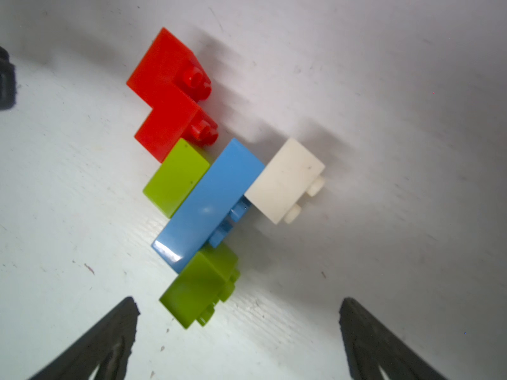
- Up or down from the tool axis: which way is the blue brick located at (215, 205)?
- Move the gripper up.
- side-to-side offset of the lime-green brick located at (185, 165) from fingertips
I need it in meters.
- 0.024 meters to the left, approximately.
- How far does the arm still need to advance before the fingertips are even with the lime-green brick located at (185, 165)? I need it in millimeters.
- About 34 millimeters, forward only.
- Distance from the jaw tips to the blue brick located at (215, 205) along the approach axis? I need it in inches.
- Around 0.9 inches forward.
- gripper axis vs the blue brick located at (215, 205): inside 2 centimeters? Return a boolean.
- False
